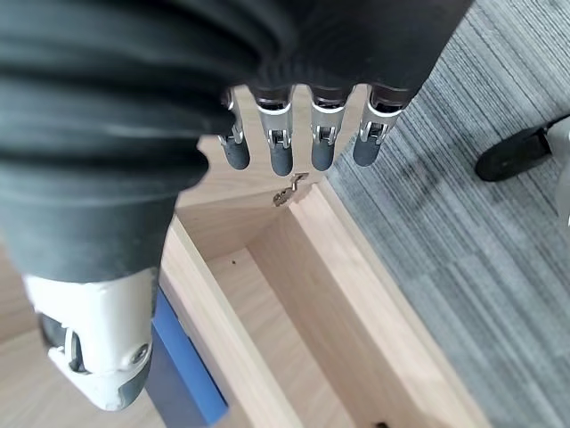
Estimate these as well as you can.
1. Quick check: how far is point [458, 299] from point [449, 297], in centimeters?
Roughly 1.7 cm in a straight line.
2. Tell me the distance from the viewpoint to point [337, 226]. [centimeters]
About 69.1 cm.
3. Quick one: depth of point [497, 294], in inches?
It's about 22.9 in away.
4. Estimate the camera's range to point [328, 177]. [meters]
Maybe 0.738 m.
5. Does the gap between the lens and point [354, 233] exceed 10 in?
Yes.
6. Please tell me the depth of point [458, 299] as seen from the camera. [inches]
About 24.7 in from the camera.
